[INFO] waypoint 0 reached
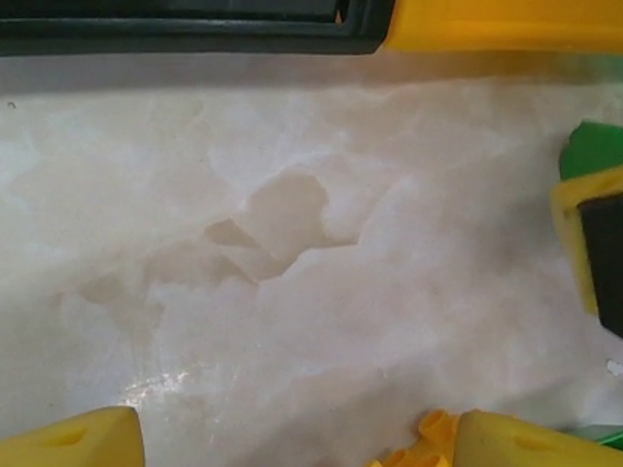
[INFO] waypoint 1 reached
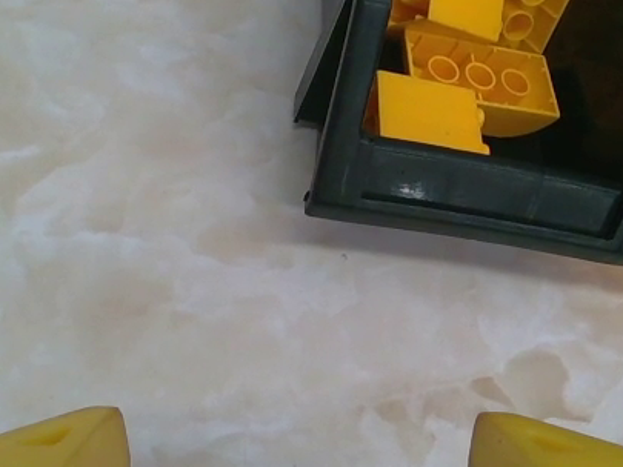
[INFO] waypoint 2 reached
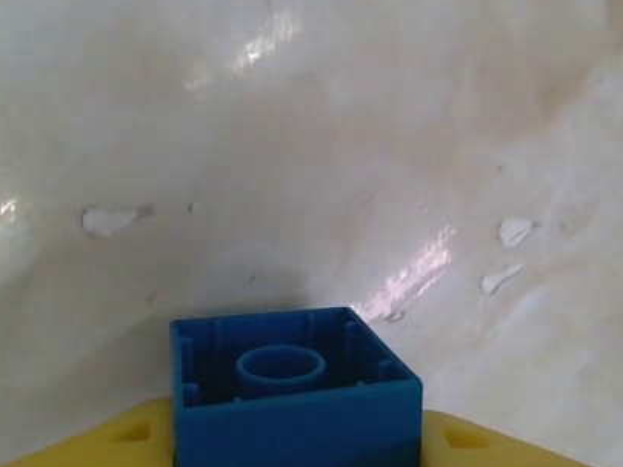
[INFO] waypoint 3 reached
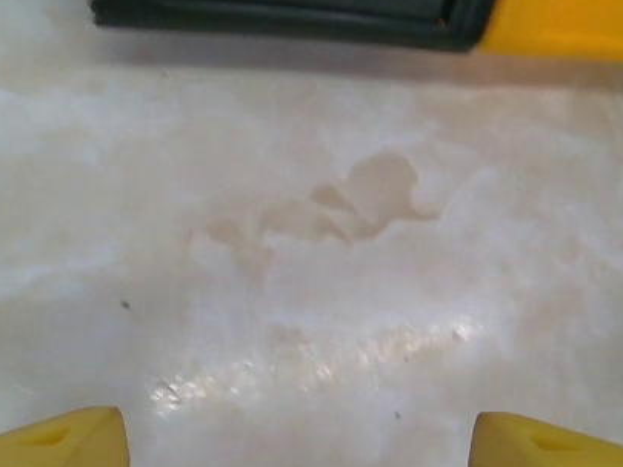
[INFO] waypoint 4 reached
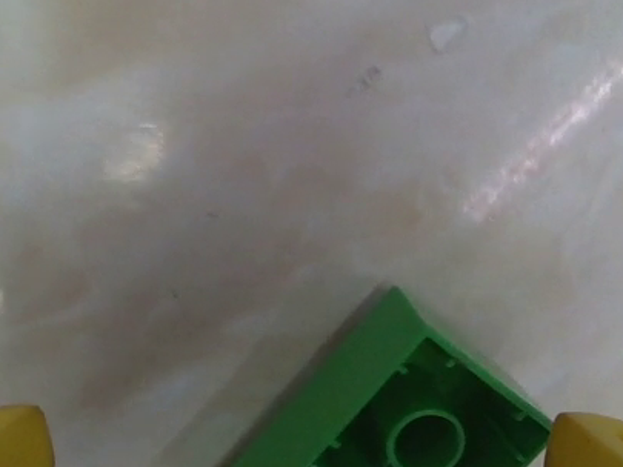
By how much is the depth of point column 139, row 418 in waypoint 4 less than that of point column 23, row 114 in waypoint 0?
42 mm

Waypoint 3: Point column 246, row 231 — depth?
187 mm

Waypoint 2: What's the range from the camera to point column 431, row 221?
123 mm

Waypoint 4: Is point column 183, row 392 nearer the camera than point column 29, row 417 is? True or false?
false

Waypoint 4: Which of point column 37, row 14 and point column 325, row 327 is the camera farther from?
point column 325, row 327

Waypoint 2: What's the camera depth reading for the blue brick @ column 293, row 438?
74 mm

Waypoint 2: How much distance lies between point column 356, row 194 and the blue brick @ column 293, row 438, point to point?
55 mm

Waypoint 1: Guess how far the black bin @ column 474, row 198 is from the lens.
198 mm

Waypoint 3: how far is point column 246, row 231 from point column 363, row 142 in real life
54 mm

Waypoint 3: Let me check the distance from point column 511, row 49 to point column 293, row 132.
78 mm

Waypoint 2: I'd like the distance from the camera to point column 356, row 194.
117 mm

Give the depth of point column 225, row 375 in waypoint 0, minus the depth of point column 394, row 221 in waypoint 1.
-35 mm

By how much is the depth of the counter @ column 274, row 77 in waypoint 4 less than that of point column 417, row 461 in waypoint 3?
85 mm

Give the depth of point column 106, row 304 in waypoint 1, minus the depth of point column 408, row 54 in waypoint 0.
-28 mm

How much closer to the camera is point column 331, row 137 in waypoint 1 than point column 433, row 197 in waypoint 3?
35 mm

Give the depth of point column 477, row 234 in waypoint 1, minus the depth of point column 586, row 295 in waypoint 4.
82 mm

